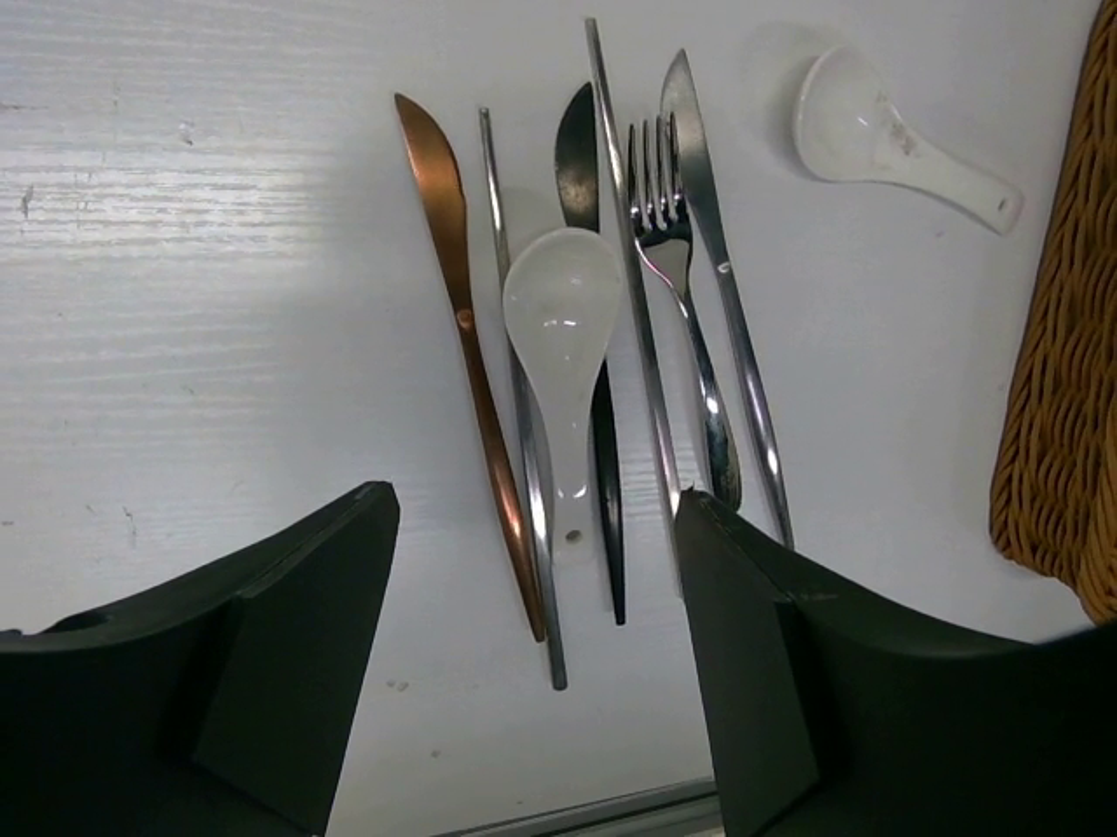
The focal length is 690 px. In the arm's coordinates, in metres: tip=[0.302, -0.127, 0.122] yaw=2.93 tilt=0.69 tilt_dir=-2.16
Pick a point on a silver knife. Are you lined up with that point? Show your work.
Silver knife: pixel (681, 96)
Spot straight below the gripper: (455, 399)
Offset right in the picture ≈ 0.083 m
Offset up in the picture ≈ 0.107 m
Picture right, in the arm's axes = (cos(yaw), sin(yaw)) = (cos(2.93), sin(2.93)) = (-0.978, 0.210)
Picture up, in the arm's axes = (-sin(yaw), cos(yaw)) = (-0.210, -0.978)
Move = offset right · picture right + offset up · picture up = 0.083 · (-0.978, 0.210) + 0.107 · (-0.210, -0.978) = (-0.104, -0.087) m
Goal = tip + move = (0.302, -0.127) + (-0.104, -0.087) = (0.198, -0.214) m
Length of the move = √((-0.104)² + (-0.087)²) = 0.136 m
Lined up (within 0.02 m)? 0.136 ≥ 0.02, so no
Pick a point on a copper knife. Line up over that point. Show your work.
Copper knife: pixel (431, 157)
Spot straight below the gripper: (455, 399)
Offset right in the picture ≈ -0.006 m
Offset up in the picture ≈ 0.084 m
Picture right, in the arm's axes = (cos(yaw), sin(yaw)) = (cos(2.93), sin(2.93)) = (-0.978, 0.210)
Picture up, in the arm's axes = (-sin(yaw), cos(yaw)) = (-0.210, -0.978)
Move = offset right · picture right + offset up · picture up = -0.006 · (-0.978, 0.210) + 0.084 · (-0.210, -0.978) = (-0.012, -0.083) m
Goal = tip + move = (0.302, -0.127) + (-0.012, -0.083) = (0.290, -0.210) m
Length of the move = √((-0.012)² + (-0.083)²) = 0.084 m
Lined up before the move (within 0.02 m)? 0.084 ≥ 0.02, so no
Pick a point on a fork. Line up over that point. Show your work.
Fork: pixel (657, 213)
Spot straight below the gripper: (455, 399)
Offset right in the picture ≈ 0.076 m
Offset up in the picture ≈ 0.066 m
Picture right, in the arm's axes = (cos(yaw), sin(yaw)) = (cos(2.93), sin(2.93)) = (-0.978, 0.210)
Picture up, in the arm's axes = (-sin(yaw), cos(yaw)) = (-0.210, -0.978)
Move = offset right · picture right + offset up · picture up = 0.076 · (-0.978, 0.210) + 0.066 · (-0.210, -0.978) = (-0.088, -0.049) m
Goal = tip + move = (0.302, -0.127) + (-0.088, -0.049) = (0.214, -0.176) m
Length of the move = √((-0.088)² + (-0.049)²) = 0.101 m
Lined up before the move (within 0.02 m)? 0.101 ≥ 0.02, so no
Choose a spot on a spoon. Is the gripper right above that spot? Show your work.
Spoon: pixel (850, 131)
Spot straight below the gripper: (455, 399)
Offset right in the picture ≈ 0.148 m
Offset up in the picture ≈ 0.097 m
Picture right, in the arm's axes = (cos(yaw), sin(yaw)) = (cos(2.93), sin(2.93)) = (-0.978, 0.210)
Picture up, in the arm's axes = (-sin(yaw), cos(yaw)) = (-0.210, -0.978)
Move = offset right · picture right + offset up · picture up = 0.148 · (-0.978, 0.210) + 0.097 · (-0.210, -0.978) = (-0.165, -0.064) m
Goal = tip + move = (0.302, -0.127) + (-0.165, -0.064) = (0.137, -0.191) m
Length of the move = √((-0.165)² + (-0.064)²) = 0.177 m
Lined up (within 0.02 m)? 0.177 ≥ 0.02, so no
